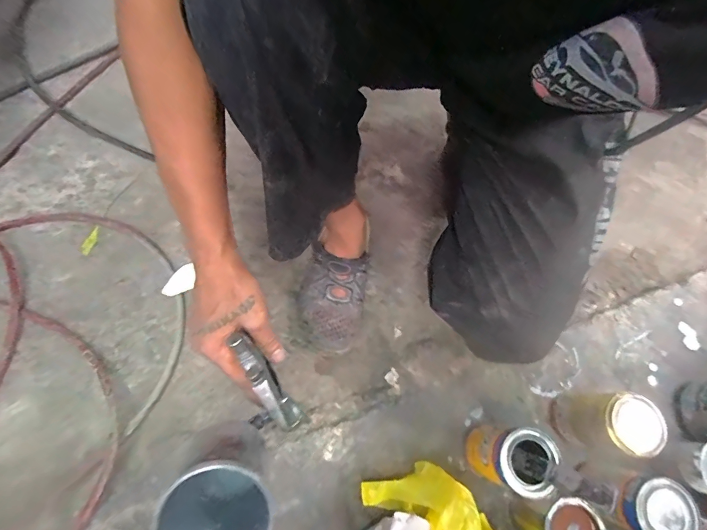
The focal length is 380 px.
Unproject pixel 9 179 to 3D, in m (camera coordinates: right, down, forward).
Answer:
(-0.663, -0.166, 0.724)

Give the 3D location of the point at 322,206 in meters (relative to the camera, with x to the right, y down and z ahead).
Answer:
(-0.037, -0.071, 0.456)

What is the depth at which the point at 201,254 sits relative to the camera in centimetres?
36.6

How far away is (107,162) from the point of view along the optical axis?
0.756m

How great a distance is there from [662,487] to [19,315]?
37.17 inches

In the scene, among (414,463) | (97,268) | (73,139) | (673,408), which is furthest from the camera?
(73,139)

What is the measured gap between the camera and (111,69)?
809 millimetres

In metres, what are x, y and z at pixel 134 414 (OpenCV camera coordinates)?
(-0.339, 0.231, 0.583)

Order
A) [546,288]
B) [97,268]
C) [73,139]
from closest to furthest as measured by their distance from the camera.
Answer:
[546,288] → [97,268] → [73,139]

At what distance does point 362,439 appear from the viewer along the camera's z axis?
1.807 feet

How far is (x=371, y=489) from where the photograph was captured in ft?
1.607

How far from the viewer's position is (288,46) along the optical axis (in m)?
0.299

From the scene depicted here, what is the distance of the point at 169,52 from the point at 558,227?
438 millimetres

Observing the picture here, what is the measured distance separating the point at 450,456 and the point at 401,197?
0.466 m

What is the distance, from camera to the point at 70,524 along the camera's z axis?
0.520 meters

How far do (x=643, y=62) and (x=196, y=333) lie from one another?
38.0cm

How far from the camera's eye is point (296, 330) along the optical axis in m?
0.635

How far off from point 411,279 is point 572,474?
14.25 inches

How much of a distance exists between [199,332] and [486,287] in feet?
1.087

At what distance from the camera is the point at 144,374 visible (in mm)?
613

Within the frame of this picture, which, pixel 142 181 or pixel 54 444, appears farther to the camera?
pixel 142 181

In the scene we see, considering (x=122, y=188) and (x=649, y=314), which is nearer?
(x=649, y=314)

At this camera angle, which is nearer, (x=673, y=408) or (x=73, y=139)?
(x=673, y=408)
